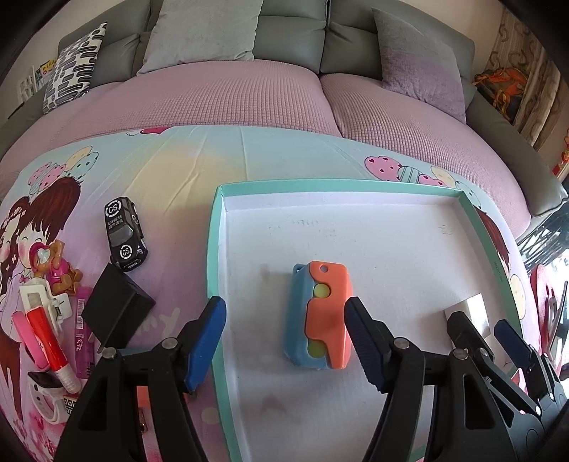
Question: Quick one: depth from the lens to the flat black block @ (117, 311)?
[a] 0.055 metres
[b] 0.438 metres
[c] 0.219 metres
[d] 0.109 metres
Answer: d

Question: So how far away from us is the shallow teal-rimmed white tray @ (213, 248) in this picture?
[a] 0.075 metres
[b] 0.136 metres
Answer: b

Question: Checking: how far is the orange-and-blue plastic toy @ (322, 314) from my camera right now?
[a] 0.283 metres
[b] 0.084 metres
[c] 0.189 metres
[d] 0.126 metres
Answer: d

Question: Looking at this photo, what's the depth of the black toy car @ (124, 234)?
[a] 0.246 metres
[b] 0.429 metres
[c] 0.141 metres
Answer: c

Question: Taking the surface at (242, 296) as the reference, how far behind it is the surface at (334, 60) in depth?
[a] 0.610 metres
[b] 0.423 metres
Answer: b

